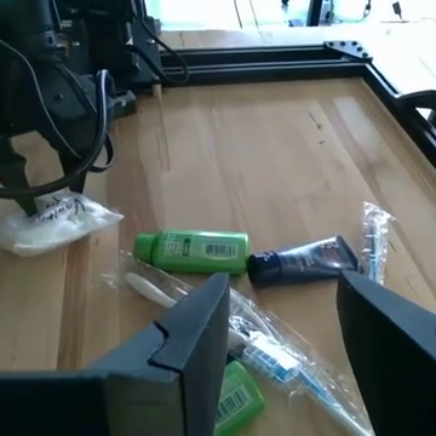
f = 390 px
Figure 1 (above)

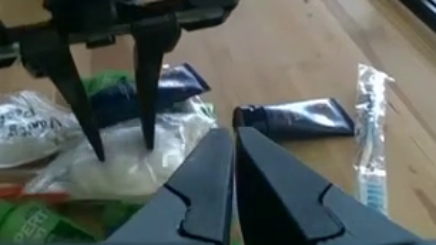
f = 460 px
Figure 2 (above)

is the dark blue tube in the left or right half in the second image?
right
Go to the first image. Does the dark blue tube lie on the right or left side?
right
